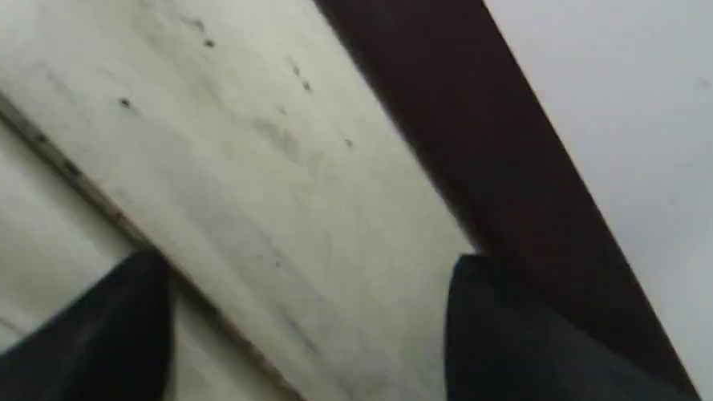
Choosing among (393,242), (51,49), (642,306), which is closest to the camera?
(51,49)

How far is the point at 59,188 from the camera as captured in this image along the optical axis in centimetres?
10.6

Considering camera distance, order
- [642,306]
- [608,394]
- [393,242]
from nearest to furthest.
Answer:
1. [608,394]
2. [393,242]
3. [642,306]

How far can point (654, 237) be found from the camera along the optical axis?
0.154 meters

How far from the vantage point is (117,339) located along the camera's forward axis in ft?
0.301

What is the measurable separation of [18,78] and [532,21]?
0.311ft

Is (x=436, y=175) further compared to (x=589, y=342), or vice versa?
(x=436, y=175)

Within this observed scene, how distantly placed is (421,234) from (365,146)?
0.020 metres

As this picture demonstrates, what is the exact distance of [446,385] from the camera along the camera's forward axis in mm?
125

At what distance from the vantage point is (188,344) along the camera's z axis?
12.1 cm

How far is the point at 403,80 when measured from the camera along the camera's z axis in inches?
5.44

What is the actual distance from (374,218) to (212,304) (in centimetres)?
3.1

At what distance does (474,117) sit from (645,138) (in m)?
0.035

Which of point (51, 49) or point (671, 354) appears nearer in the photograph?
point (51, 49)

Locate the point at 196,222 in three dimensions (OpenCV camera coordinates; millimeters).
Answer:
(-25, 4, 114)

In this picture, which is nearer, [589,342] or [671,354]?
[589,342]

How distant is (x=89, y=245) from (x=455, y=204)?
0.069m

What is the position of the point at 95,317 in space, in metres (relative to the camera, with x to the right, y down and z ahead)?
(-0.033, 0.015, 0.091)

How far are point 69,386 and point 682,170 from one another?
0.124 meters

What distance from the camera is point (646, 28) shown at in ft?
0.481

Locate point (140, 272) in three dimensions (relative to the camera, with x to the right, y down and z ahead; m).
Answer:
(-0.031, 0.010, 0.105)

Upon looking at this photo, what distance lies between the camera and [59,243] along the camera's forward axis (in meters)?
0.106

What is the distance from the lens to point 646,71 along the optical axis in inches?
5.81
